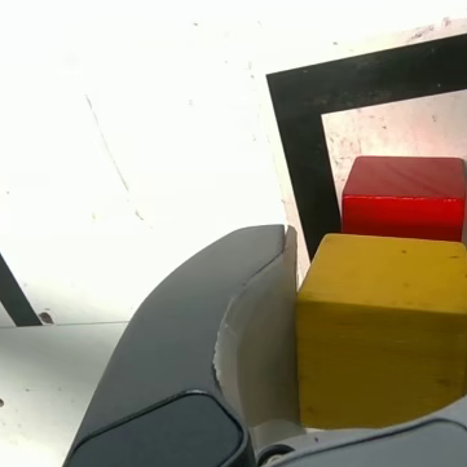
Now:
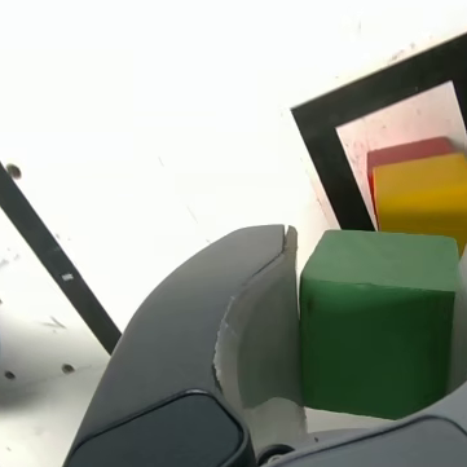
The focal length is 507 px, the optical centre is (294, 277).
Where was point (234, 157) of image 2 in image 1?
[185, 122]
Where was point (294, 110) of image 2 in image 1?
[270, 78]
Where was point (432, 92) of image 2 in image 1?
[459, 96]
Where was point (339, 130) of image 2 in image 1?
[326, 117]
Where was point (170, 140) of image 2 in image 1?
[105, 81]
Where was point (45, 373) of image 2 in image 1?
out of view
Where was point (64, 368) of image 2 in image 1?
out of view
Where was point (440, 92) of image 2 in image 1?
out of view
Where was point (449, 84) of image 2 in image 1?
out of view
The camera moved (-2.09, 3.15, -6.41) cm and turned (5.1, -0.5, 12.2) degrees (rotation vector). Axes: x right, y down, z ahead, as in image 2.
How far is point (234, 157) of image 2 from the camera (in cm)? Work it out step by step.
Same point in image 1: (185, 122)
Lens distortion: small
Without the rotation = (185, 122) rotated by (-5.1, 0.5, -12.2) degrees = (167, 195)
Shift in x = 167 − 234 = -67 px
Pixels from centre = 167 − 294 = -127 px
Depth = (focal length × move right − pixels from centre × move ahead) / shift = (507 × (-2.09) − (-127) × (-6.41)) / (-67) = (-1059.63 − 814.07) / (-67) = -1873.7 / (-67) = 28.0 cm
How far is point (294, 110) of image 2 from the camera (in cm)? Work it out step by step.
Same point in image 1: (270, 78)
Lens distortion: small
Without the rotation = (270, 78) rotated by (-5.1, 0.5, -12.2) degrees = (239, 137)
Shift in x = 239 − 294 = -55 px
Pixels from centre = 239 − 294 = -55 px
Depth = (focal length × move right − pixels from centre × move ahead) / shift = (507 × (-2.09) − (-55) × (-6.41)) / (-55) = (-1059.63 − 352.55) / (-55) = -1412.18 / (-55) = 25.7 cm
